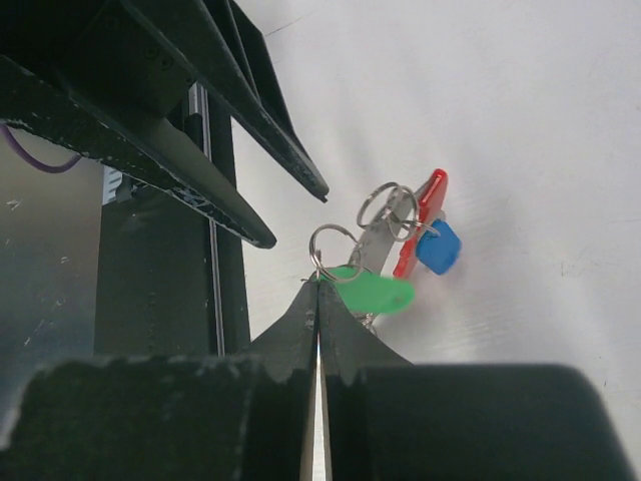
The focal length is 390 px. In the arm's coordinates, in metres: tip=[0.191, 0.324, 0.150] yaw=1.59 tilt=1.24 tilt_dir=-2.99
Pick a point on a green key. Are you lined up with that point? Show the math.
Green key: at (373, 293)
Spot straight below the gripper: (391, 332)
Gap right in the image ≈ 0.019 m (measured in the arm's xy plane; from this camera angle, the point appears left of the landing spot)
Gap up in the image ≈ 0.001 m
Image right, in the arm's axes = (cos(yaw), sin(yaw)) = (cos(1.59), sin(1.59)) = (-0.019, 1.000)
Image up, in the arm's axes = (-sin(yaw), cos(yaw)) = (-1.000, -0.019)
Move = gap right × image right + gap up × image up = 0.019 × (-0.019, 1.000) + 0.001 × (-1.000, -0.019) = (-0.001, 0.019) m
Goal = tip + move = (0.191, 0.324) + (-0.001, 0.019) = (0.190, 0.343) m
Length of the move = √((-0.001)² + 0.019²) = 0.019 m
Lined up (within 0.02 m)? 0.019 < 0.02, so yes
